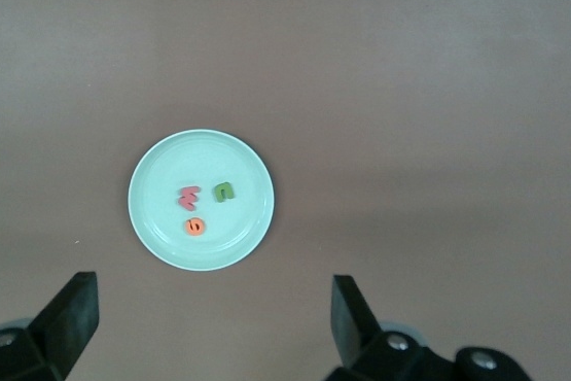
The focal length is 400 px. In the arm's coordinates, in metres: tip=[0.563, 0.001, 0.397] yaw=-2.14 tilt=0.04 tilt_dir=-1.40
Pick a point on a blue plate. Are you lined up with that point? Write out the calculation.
Blue plate: at (211, 162)
Spot straight below the gripper: (225, 156)
Error right in the image ≈ -0.019 m
Error up in the image ≈ -0.007 m
Image right, in the arm's axes = (cos(yaw), sin(yaw)) = (cos(-2.14), sin(-2.14)) = (-0.539, -0.842)
Image up, in the arm's axes = (-sin(yaw), cos(yaw)) = (0.842, -0.539)
Move = error right * image right + error up * image up = -0.019 * (-0.539, -0.842) + (-0.007) * (0.842, -0.539) = (0.004, 0.020) m
New position = tip + move = (0.563, 0.001) + (0.004, 0.020) = (0.567, 0.021) m
Distance to move = sqrt(0.004^2 + 0.020^2) = 0.02040 m
Lined up (within 0.02 m)? 0.02040 >= 0.02, so no
